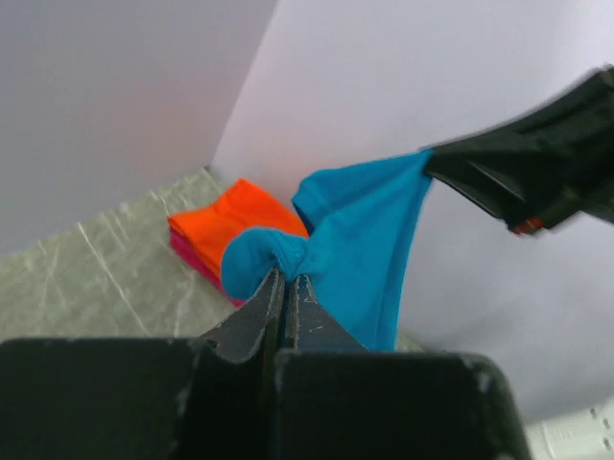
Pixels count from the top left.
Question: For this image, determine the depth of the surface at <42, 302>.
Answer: ~526 millimeters

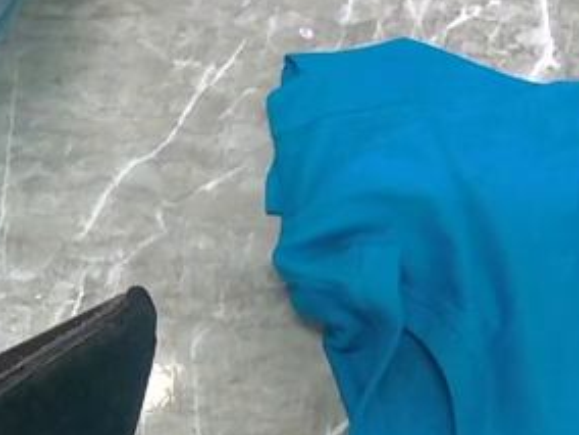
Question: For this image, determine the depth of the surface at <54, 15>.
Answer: ~413 millimeters

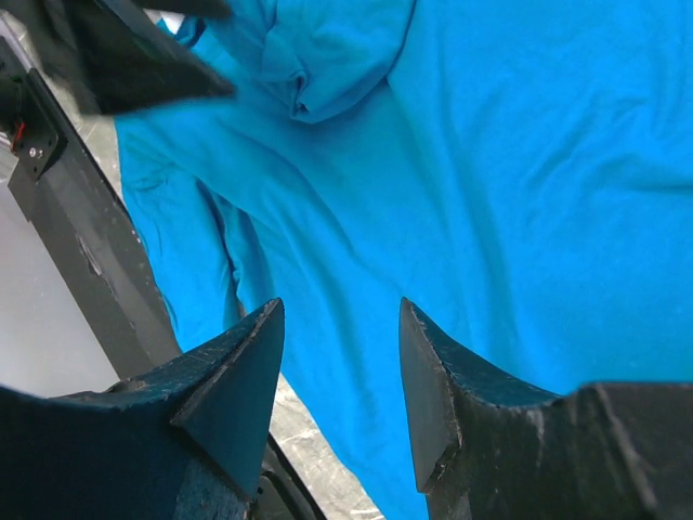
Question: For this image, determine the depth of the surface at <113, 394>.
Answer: ~69 millimeters

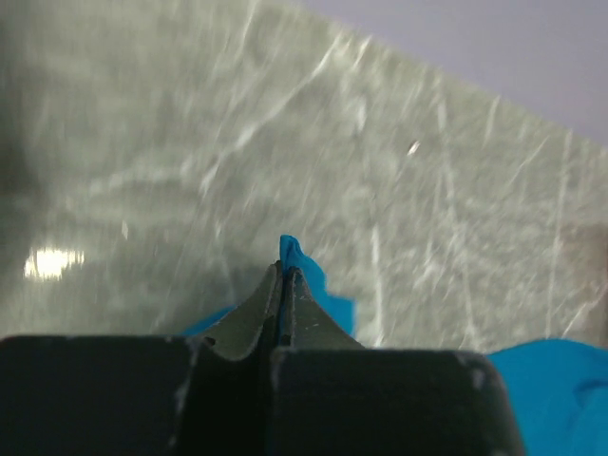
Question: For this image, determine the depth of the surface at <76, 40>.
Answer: ~214 millimeters

